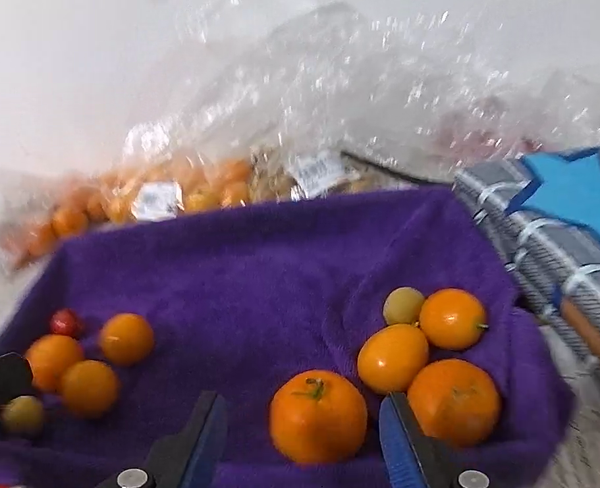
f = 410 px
**Question:** Given 90cm, is the point at (118, 20) nearer the camera than that? Answer yes or no.
**Answer:** yes

**Question:** Given 5cm, is the point at (413, 423) nearer the camera than that? Answer yes or no.
**Answer:** no

**Question:** Given 4cm, is the point at (431, 475) nearer the camera than that? Answer yes or no.
**Answer:** no

**Question:** Given 69cm, is the point at (328, 164) nearer the camera than that? Answer yes or no.
**Answer:** yes

**Question:** Given 8cm, is the point at (64, 403) nearer the camera than that? Answer yes or no.
**Answer:** no

